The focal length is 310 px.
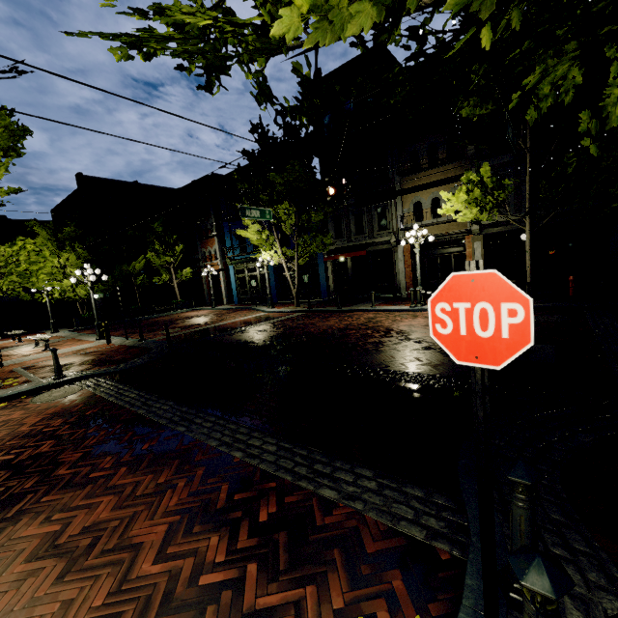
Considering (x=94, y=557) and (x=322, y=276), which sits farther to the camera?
(x=322, y=276)

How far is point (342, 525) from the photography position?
274 cm

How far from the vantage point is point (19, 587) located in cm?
250

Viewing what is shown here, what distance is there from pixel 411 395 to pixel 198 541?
3.71 meters

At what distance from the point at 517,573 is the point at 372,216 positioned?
64.3ft

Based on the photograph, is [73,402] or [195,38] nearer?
[195,38]

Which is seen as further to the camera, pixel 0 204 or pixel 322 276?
pixel 322 276

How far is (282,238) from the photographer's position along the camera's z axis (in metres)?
24.1

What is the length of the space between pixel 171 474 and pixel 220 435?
0.91 m

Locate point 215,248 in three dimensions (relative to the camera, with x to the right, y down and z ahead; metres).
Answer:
(-9.00, -5.83, 29.84)

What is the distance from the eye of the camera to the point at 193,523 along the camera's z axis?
116 inches

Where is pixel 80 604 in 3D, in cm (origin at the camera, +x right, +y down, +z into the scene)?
(-170, 220, 230)

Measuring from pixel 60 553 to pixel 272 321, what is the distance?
13.0m

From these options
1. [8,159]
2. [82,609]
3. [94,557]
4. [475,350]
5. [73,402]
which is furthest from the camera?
[8,159]

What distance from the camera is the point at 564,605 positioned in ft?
5.96

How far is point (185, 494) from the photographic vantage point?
11.1 ft

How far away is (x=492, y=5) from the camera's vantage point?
93cm

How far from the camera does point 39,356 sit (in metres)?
12.2

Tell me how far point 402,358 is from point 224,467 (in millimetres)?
4804

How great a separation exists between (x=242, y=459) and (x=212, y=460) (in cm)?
41

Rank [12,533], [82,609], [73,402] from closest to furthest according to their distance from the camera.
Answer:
[82,609] < [12,533] < [73,402]

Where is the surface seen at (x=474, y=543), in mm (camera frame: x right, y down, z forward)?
(1212, 1714, 2262)

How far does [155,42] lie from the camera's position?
1912mm
